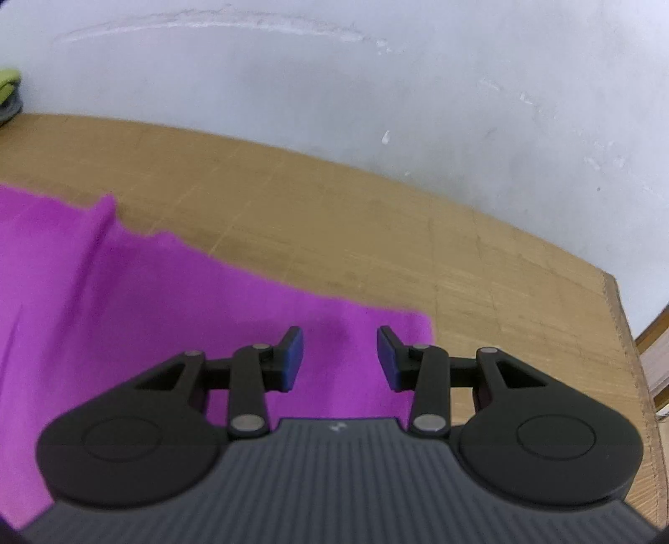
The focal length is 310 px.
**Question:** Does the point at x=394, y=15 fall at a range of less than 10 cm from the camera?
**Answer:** Nope.

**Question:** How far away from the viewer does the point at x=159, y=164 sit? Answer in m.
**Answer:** 0.267 m.

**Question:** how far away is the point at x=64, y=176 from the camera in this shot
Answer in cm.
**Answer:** 23.1 cm.

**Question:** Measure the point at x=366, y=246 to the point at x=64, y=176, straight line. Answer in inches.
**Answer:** 12.5 in.

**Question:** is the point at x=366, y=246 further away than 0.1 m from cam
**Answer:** Yep.

